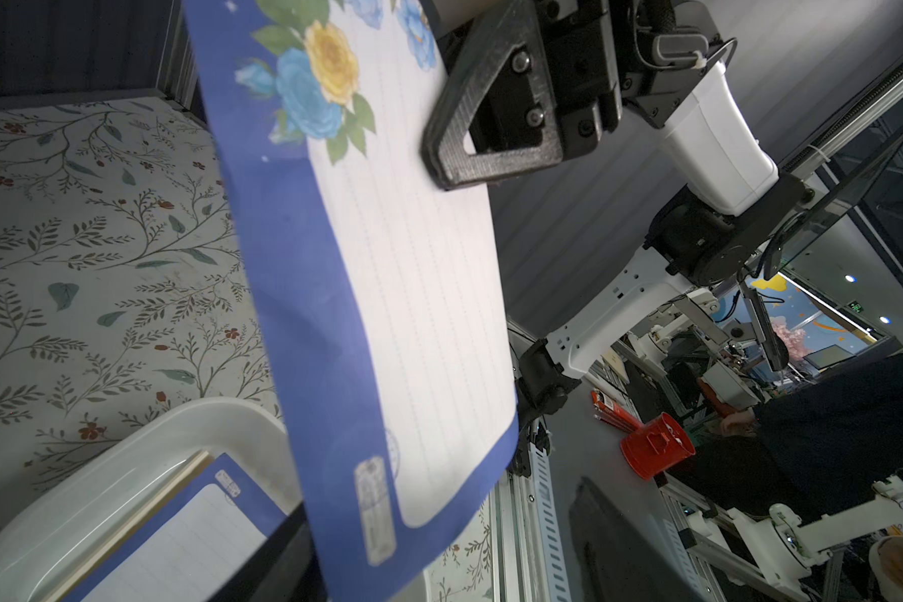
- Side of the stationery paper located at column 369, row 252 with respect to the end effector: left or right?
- Hmm, left.
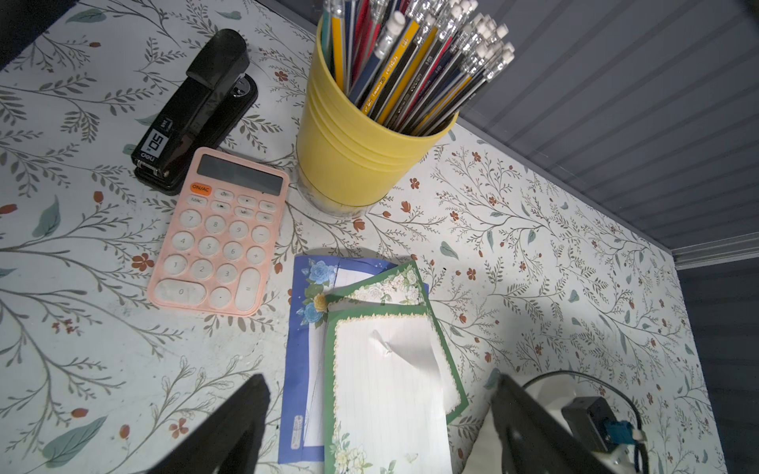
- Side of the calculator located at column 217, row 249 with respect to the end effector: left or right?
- Hmm, left.
